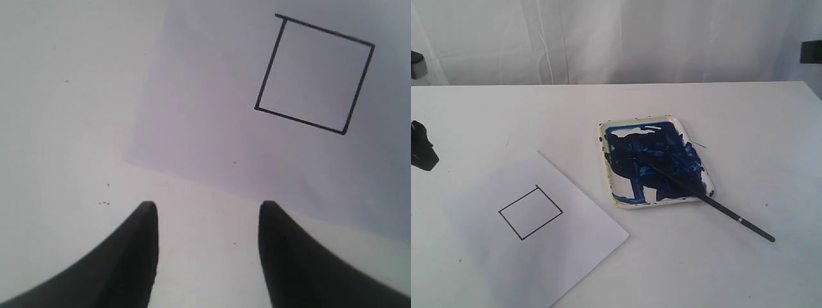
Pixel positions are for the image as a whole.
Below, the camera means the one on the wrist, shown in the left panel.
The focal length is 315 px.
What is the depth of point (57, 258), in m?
0.274
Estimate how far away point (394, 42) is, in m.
0.273
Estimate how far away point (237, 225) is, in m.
0.273
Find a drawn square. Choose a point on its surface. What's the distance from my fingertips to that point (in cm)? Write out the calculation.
Where the fingertips would meet: at (208, 224), depth ≈ 12.0 cm
Drawn square: at (314, 73), depth ≈ 27.3 cm
Forward = object depth - fingertip depth = 27.3 - 12.0 = 15.3 cm
Right of the fingertips ≈ 9.3 cm
Down from the fingertips ≈ -8.9 cm
Total distance = √(forward² + right² + down²) = √(15.3² + 9.3² + (-8.9)²) = 20.0 cm
